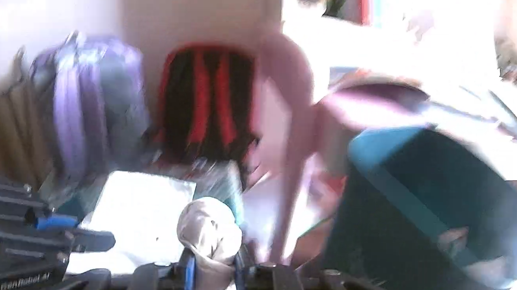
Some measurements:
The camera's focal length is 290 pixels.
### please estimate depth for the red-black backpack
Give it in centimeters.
Looks like 79.3cm.

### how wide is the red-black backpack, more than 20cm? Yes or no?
Yes.

